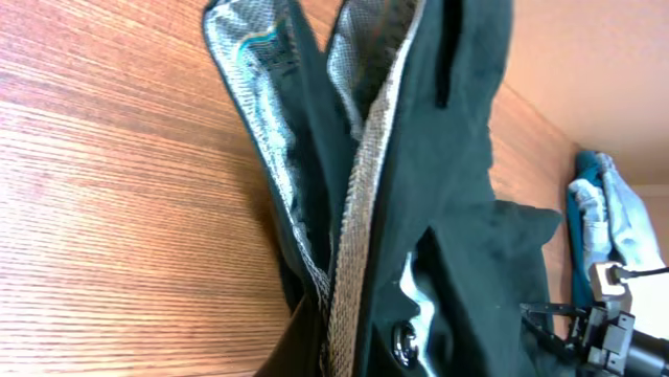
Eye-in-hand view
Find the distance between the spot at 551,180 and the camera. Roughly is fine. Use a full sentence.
The spot at 551,180 is at a depth of 58 centimeters.
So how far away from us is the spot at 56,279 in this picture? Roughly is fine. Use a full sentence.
Relative to the camera, the spot at 56,279 sits at a depth of 17 centimeters.
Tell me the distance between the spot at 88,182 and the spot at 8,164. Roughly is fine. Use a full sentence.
Taking depth into account, the spot at 88,182 and the spot at 8,164 are 3 centimeters apart.
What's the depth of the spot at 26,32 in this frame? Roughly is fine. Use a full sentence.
The camera is separated from the spot at 26,32 by 17 centimeters.
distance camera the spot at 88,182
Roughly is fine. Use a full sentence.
Along the camera's viewing axis, the spot at 88,182 is 18 centimeters out.
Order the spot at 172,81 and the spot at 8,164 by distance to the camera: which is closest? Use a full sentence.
Looking at the spot at 172,81 and the spot at 8,164, the camera sits closer to the spot at 8,164.
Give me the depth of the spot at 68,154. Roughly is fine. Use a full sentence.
The spot at 68,154 has a depth from the camera of 18 centimeters.
